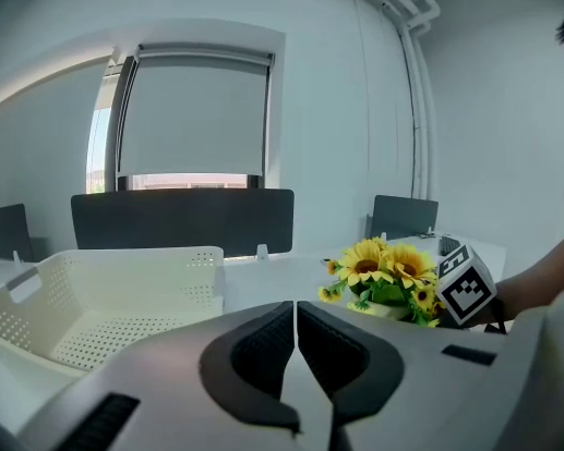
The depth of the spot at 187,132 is 25.2 inches.
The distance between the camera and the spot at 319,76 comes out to 23.5 inches.
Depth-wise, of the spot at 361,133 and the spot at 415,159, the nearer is the spot at 361,133.
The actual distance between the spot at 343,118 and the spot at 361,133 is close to 5.6 inches.
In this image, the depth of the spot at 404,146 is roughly 35.5 inches.
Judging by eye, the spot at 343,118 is 26.9 inches from the camera.
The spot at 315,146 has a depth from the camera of 26.1 inches.
